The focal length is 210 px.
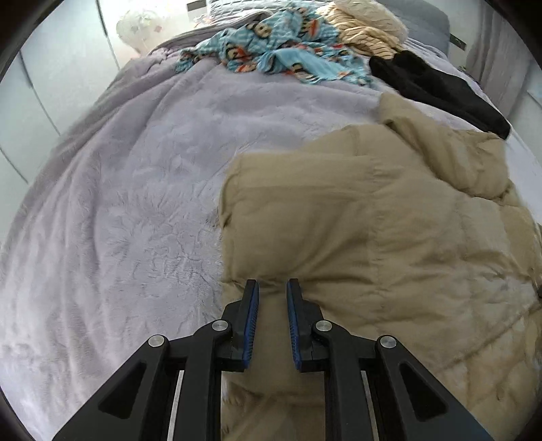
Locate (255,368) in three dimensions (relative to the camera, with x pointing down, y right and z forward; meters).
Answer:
(0.076, -0.009, 0.097)

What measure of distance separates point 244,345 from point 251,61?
1.657ft

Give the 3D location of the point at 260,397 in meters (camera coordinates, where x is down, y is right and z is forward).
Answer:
(0.093, -0.006, 0.090)

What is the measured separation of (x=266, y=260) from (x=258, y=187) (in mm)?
51

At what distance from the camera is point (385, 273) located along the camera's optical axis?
116 mm

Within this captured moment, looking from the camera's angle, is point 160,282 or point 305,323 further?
point 160,282

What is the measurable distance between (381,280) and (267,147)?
17.1cm

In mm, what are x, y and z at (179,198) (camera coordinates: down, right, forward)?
(-32, -91, 190)

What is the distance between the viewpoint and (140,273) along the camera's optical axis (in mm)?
152

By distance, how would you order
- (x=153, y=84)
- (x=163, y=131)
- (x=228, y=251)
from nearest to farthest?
(x=228, y=251), (x=163, y=131), (x=153, y=84)

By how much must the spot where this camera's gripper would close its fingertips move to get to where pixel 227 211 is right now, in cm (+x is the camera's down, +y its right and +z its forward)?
(-4.8, -3.0, 0.8)

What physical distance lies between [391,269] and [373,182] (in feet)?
0.208

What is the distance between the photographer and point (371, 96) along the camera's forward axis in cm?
26.5

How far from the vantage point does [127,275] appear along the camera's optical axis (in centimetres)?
15.1

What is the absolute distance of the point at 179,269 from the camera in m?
0.153

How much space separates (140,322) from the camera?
13.1 centimetres

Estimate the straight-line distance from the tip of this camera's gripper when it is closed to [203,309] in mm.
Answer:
53

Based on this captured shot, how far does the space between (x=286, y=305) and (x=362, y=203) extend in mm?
83

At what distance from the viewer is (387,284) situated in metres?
0.113

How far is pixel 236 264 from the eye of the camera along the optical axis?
0.409 ft

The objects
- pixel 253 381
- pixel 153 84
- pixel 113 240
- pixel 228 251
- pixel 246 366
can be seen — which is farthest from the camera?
pixel 153 84

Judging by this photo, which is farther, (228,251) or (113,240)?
(113,240)

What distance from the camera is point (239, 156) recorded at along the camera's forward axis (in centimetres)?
15.9

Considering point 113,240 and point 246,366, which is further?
point 113,240

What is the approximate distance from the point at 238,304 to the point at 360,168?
0.414 ft

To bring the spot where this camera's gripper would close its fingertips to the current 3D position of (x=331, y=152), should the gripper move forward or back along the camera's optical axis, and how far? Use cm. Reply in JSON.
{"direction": "forward", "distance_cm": 2.9}

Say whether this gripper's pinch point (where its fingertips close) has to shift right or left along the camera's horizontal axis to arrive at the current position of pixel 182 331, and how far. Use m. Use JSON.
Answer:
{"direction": "left", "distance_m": 0.063}
